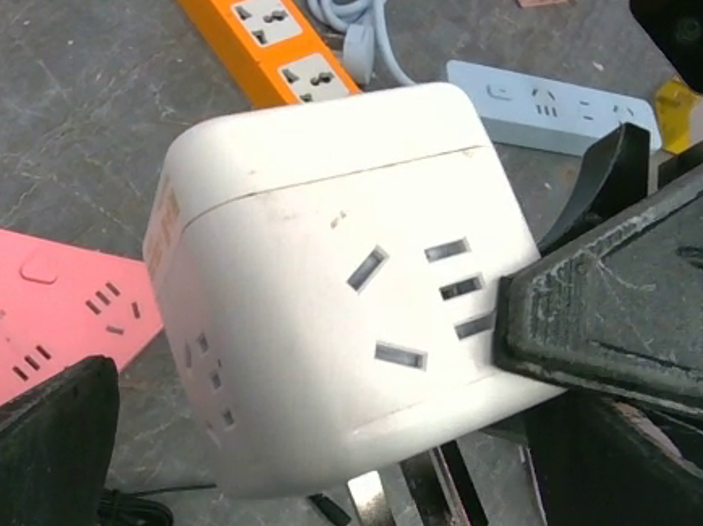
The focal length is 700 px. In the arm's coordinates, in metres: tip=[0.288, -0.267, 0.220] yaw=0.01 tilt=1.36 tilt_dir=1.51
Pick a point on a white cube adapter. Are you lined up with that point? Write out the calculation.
White cube adapter: at (337, 237)
Spot straight below the gripper: (317, 371)
Offset right in the picture ≈ -0.013 m (measured parallel to the ground, though from here the point appears right of the landing spot)
Offset up in the picture ≈ 0.003 m
Picture right, in the arm's axes = (cos(yaw), sin(yaw)) = (cos(0.01), sin(0.01)) = (1.000, 0.010)
Picture up, in the arm's axes = (-sin(yaw), cos(yaw)) = (-0.010, 1.000)
Move = offset right · picture right + offset up · picture up = -0.013 · (1.000, 0.010) + 0.003 · (-0.010, 1.000) = (-0.013, 0.003) m
Goal = tip + move = (0.288, -0.267) + (-0.013, 0.003) = (0.275, -0.264) m
Distance to move = √((-0.013)² + 0.003²) = 0.013 m
Lined up (within 0.02 m)? 0.013 < 0.02, so yes
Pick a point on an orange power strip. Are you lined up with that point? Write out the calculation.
Orange power strip: at (256, 29)
Spot straight below the gripper: (317, 371)
Offset right in the picture ≈ 0.015 m (measured parallel to the ground, though from here the point appears left of the landing spot)
Offset up in the picture ≈ 0.271 m
Picture right, in the arm's axes = (cos(yaw), sin(yaw)) = (cos(0.01), sin(0.01)) = (1.000, 0.010)
Picture up, in the arm's axes = (-sin(yaw), cos(yaw)) = (-0.010, 1.000)
Move = offset right · picture right + offset up · picture up = 0.015 · (1.000, 0.010) + 0.271 · (-0.010, 1.000) = (0.012, 0.271) m
Goal = tip + move = (0.288, -0.267) + (0.012, 0.271) = (0.300, 0.004) m
Distance to move = √(0.012² + 0.271²) = 0.271 m
Lined up (within 0.02 m)? 0.271 ≥ 0.02, so no
